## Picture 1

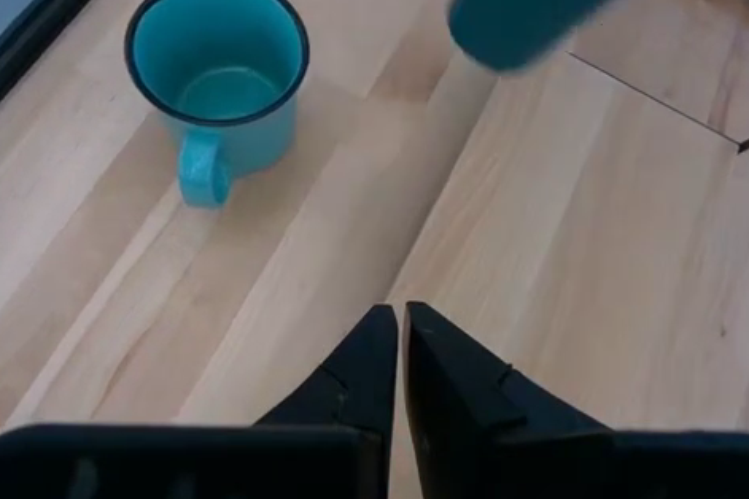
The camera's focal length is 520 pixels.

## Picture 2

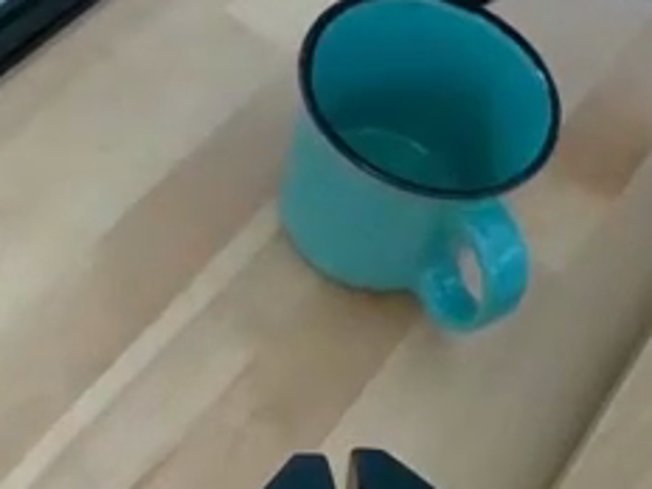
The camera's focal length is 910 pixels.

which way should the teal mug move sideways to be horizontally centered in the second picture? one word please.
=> Left.
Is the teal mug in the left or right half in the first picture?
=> Left.
